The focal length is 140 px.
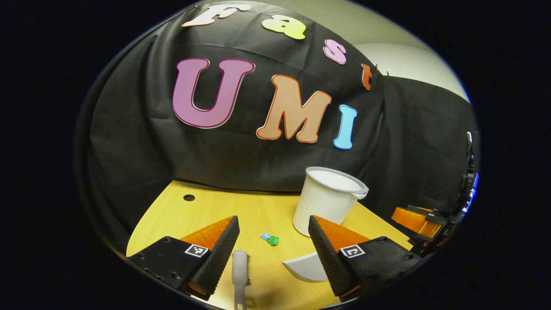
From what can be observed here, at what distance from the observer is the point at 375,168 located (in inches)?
26.69

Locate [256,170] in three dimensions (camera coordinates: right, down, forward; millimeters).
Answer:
(-81, 61, 592)

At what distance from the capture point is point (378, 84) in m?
0.504

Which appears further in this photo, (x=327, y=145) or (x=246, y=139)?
(x=327, y=145)

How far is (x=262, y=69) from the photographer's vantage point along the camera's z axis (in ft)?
1.297

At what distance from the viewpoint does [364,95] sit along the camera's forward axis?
546 mm

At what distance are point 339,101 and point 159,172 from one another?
90.1cm

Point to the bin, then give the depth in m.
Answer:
(325, 200), 0.343 m

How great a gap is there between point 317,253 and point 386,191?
590 millimetres

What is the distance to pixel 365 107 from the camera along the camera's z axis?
576 mm

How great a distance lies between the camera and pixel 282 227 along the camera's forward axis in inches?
17.44

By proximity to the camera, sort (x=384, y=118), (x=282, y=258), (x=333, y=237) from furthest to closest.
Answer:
(x=384, y=118)
(x=282, y=258)
(x=333, y=237)

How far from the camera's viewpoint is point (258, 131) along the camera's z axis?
0.508 m

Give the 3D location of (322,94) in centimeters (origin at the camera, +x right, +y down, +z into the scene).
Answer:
(20.3, -30.7, 51.0)

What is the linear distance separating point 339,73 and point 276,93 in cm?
34.6

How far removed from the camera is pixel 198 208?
0.434m

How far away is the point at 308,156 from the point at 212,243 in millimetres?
590

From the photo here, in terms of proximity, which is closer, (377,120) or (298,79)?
(298,79)

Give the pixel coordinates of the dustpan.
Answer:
(306, 267)
